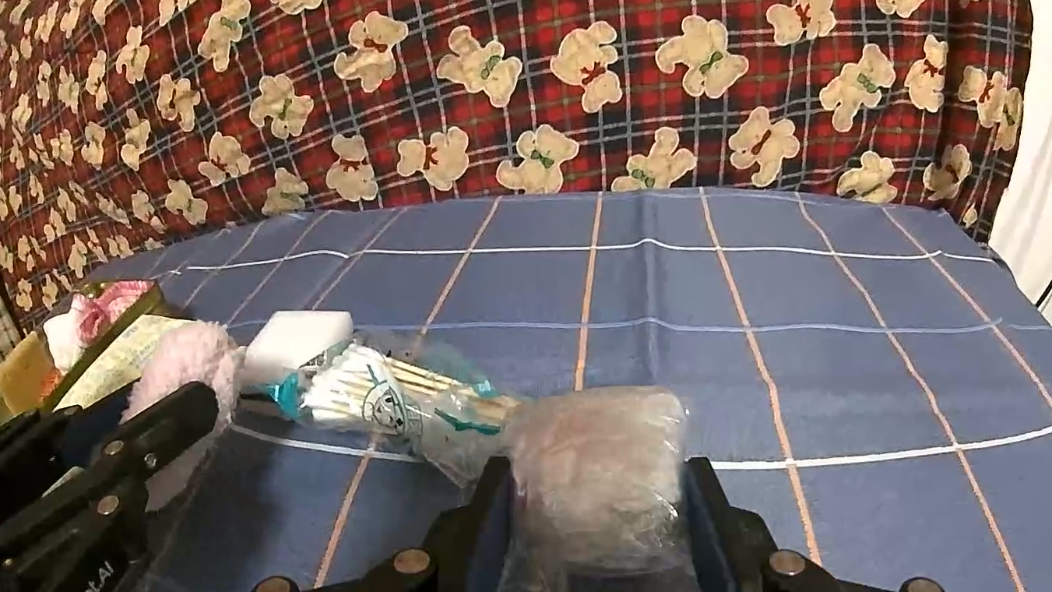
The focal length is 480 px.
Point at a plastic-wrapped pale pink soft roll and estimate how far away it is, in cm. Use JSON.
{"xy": [596, 458], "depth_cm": 11.3}
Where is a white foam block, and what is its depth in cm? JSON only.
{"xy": [297, 335], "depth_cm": 20.1}
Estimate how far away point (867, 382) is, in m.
0.21
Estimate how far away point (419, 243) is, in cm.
34.8
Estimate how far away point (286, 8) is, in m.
0.28
